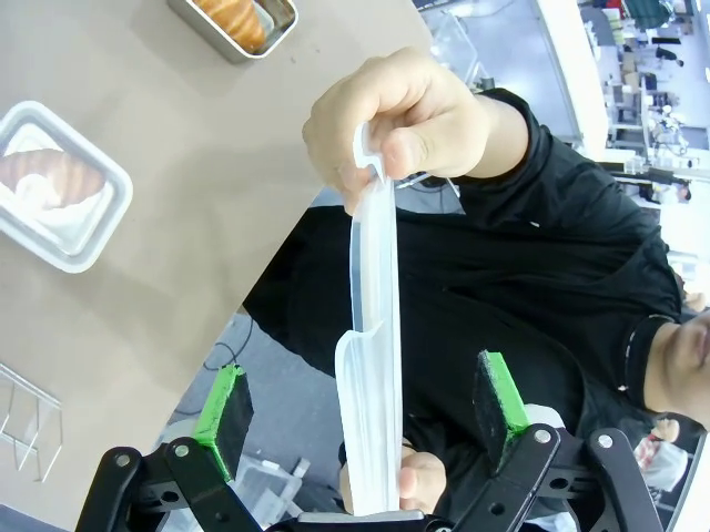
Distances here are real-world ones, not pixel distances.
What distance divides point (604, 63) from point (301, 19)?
5.35 metres

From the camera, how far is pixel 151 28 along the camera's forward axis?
42.4cm

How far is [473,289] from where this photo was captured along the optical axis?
0.55m

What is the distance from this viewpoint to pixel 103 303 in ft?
1.49

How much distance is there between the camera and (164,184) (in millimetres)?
488

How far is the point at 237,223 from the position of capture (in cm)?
57.2

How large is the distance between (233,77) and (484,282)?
0.46m

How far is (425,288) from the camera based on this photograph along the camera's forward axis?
0.58 meters

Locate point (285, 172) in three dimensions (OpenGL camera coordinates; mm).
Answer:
(-108, 162, -615)

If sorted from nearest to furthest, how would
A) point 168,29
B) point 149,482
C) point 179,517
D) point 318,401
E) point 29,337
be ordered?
point 149,482 < point 29,337 < point 168,29 < point 179,517 < point 318,401

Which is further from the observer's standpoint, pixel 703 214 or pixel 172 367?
pixel 703 214

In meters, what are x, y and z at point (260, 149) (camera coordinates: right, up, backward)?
(-0.142, 0.190, -0.578)

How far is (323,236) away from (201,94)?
13.53 inches

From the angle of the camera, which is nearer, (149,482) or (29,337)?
(149,482)

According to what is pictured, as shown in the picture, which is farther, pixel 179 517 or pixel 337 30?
pixel 179 517

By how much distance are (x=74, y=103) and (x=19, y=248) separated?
189 mm

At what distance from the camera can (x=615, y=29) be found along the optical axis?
3.26 meters

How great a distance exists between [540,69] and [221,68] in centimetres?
232.8

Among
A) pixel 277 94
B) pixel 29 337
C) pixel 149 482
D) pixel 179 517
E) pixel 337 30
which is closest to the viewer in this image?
pixel 149 482

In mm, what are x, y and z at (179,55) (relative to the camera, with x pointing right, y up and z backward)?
(-240, 301, -462)

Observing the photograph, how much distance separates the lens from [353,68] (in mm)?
670

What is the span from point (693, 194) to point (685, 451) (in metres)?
3.65

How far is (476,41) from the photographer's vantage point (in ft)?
7.17
